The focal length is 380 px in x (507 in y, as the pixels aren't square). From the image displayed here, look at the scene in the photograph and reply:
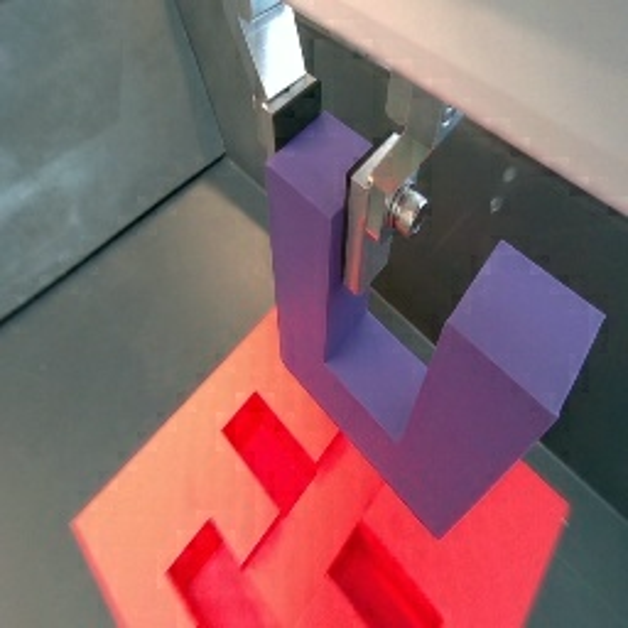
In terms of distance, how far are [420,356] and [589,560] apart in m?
0.167

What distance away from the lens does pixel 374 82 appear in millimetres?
332

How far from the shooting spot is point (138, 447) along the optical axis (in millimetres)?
325

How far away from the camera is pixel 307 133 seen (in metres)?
0.140

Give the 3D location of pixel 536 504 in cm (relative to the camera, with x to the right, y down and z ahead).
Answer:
(15.0, 9.4, 24.8)

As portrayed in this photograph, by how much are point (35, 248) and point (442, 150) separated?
40.6 cm

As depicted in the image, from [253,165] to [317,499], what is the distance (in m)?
0.319

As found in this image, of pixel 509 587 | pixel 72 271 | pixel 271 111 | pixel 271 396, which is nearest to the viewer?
pixel 271 111

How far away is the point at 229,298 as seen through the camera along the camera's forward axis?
1.303 ft

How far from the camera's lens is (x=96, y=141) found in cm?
42.8

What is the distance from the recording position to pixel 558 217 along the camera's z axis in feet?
0.855

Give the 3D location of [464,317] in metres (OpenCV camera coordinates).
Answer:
(0.044, 0.001, 0.106)

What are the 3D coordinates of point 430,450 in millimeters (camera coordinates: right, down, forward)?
(48, 39, 147)

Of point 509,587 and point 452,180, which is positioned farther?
point 452,180

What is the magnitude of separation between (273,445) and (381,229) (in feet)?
0.744

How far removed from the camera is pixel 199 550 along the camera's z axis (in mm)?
258

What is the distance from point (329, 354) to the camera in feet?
0.601

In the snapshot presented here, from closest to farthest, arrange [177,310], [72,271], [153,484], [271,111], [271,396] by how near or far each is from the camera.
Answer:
[271,111] → [153,484] → [271,396] → [177,310] → [72,271]

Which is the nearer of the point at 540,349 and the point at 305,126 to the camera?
the point at 540,349

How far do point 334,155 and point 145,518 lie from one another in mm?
215

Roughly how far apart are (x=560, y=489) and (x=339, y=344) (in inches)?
9.57

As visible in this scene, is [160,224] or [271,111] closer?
[271,111]

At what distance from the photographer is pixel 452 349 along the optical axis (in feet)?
0.363
